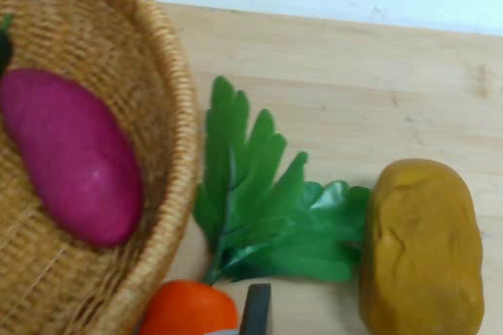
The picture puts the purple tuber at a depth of 9.9 inches.
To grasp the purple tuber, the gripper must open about 1.7 inches.
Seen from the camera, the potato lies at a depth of 9.6 inches.
